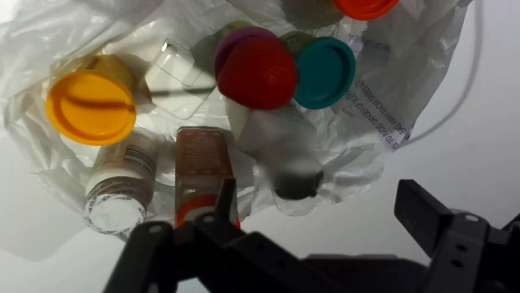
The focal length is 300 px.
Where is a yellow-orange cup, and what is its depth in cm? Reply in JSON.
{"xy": [92, 108], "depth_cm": 19.1}
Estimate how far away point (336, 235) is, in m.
0.426
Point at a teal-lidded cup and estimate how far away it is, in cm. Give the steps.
Location: (324, 73)
Opposite edges: (322, 108), (327, 36)
Size in pixels = √((327 - 322)² + (108 - 36)²) = 72 px
True size ≈ 4.9 cm
Depth = focal length · true size / size in pixels = 300 · 4.9 / 72 = 20.4 cm
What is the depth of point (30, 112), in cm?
20.3
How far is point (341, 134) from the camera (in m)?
0.272
